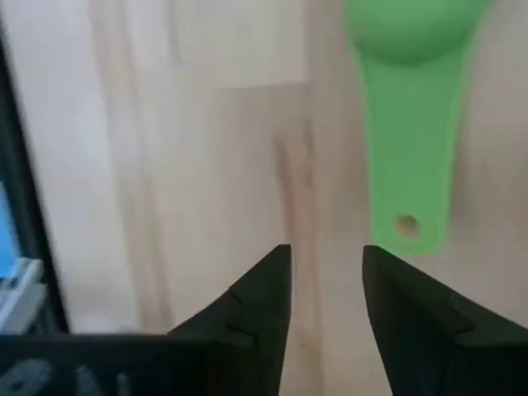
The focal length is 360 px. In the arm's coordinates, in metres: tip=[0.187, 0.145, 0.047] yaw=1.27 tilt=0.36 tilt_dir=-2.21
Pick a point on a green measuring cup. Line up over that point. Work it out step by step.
Green measuring cup: pixel (415, 119)
Spot straight below the gripper: (361, 212)
Gap right in the image ≈ 0.020 m
Gap up in the image ≈ 0.042 m
Image right, in the arm's axes = (cos(yaw), sin(yaw)) = (cos(1.27), sin(1.27)) = (0.296, 0.955)
Image up, in the arm's axes = (-sin(yaw), cos(yaw)) = (-0.955, 0.296)
Move = gap right × image right + gap up × image up = 0.020 × (0.296, 0.955) + 0.042 × (-0.955, 0.296) = (-0.034, 0.032) m
New position = tip + move = (0.187, 0.145) + (-0.034, 0.032) = (0.153, 0.177) m
Length of the move = √((-0.034)² + 0.032²) = 0.047 m
Lined up already (within 0.02 m)? 0.047 ≥ 0.02, so no
